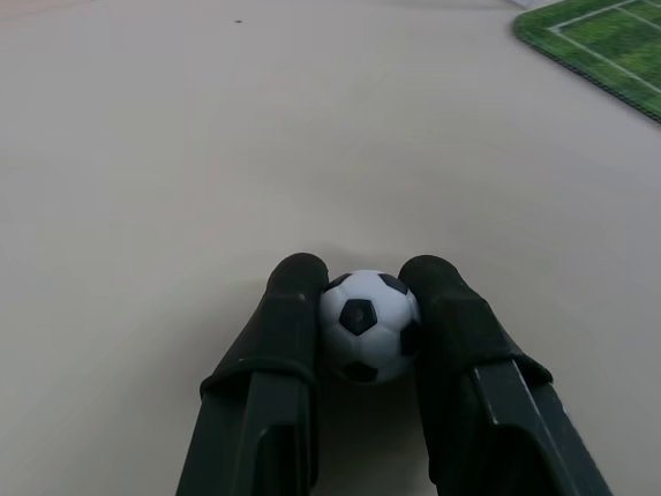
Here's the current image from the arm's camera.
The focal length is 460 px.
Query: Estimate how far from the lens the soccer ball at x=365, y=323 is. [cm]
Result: around 7.6 cm
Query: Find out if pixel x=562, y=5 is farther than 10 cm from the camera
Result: yes
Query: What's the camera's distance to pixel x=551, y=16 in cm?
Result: around 20.1 cm
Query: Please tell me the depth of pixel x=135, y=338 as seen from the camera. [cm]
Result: around 9.6 cm
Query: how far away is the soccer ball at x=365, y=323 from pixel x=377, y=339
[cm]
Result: around 0.3 cm
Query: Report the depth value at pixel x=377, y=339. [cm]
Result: around 7.5 cm
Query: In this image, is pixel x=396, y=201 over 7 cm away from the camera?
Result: yes
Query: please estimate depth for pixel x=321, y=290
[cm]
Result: around 8.4 cm
